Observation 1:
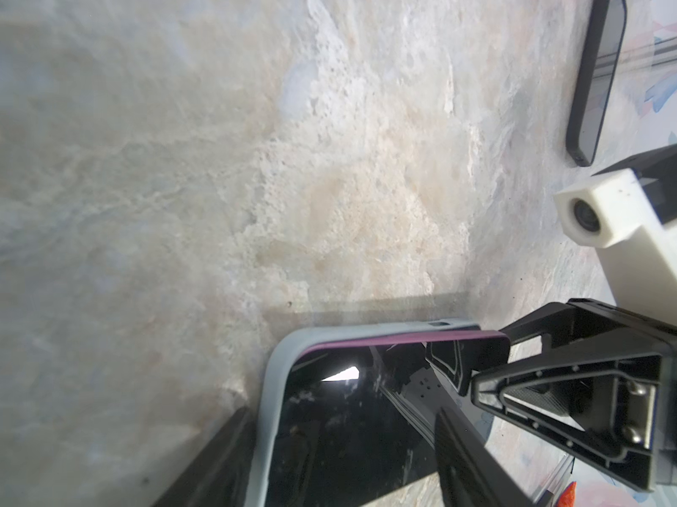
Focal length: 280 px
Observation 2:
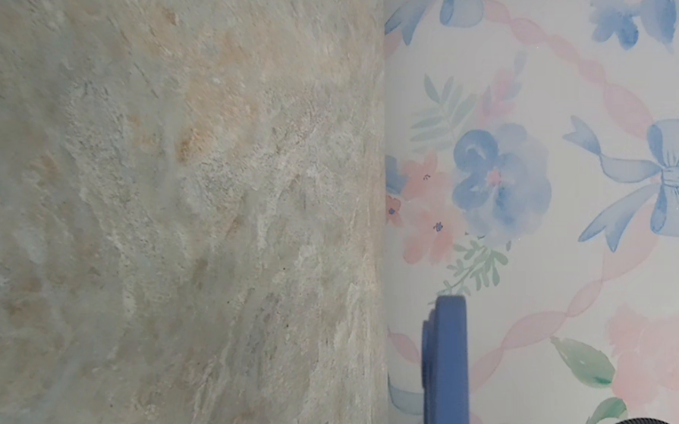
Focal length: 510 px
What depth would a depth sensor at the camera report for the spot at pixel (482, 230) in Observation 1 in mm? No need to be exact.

around 186 millimetres

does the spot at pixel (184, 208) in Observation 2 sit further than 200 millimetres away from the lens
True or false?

true

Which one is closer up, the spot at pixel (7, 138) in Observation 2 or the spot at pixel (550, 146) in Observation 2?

the spot at pixel (7, 138) in Observation 2

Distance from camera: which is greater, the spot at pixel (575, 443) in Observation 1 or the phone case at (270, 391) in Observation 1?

the spot at pixel (575, 443) in Observation 1

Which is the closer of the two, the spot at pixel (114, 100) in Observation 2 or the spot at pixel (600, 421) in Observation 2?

the spot at pixel (114, 100) in Observation 2

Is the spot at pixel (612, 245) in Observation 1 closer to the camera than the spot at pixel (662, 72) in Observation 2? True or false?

true

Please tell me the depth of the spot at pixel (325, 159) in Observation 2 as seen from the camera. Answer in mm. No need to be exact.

around 470 millimetres

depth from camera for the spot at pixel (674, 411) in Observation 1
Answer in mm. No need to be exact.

around 117 millimetres

